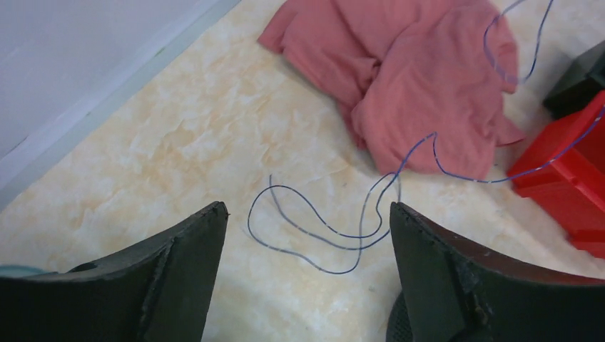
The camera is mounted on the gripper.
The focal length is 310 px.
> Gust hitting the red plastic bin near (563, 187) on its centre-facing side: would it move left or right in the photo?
right
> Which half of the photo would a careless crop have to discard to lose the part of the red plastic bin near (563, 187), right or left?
right
